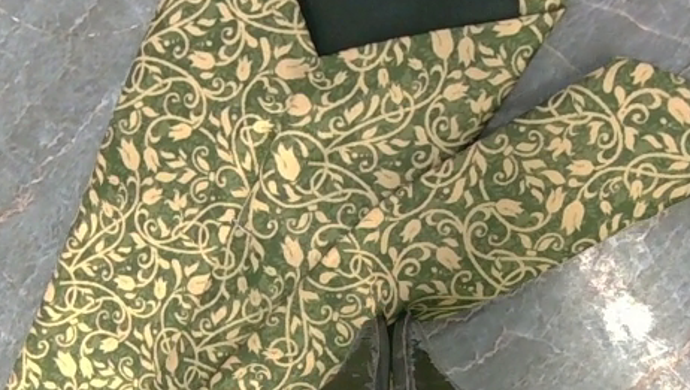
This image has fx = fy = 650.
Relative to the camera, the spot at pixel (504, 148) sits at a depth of 14.0 cm.
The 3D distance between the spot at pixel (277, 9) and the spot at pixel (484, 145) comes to 5.5 cm.
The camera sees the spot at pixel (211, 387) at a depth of 16.5 cm.
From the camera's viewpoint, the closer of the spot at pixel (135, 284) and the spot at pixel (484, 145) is the spot at pixel (484, 145).
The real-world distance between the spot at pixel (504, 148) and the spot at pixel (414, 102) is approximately 2.2 cm.
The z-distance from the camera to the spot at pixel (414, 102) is 14.5 cm.
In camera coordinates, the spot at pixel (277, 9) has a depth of 15.1 cm.
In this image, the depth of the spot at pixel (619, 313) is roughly 14.1 cm.
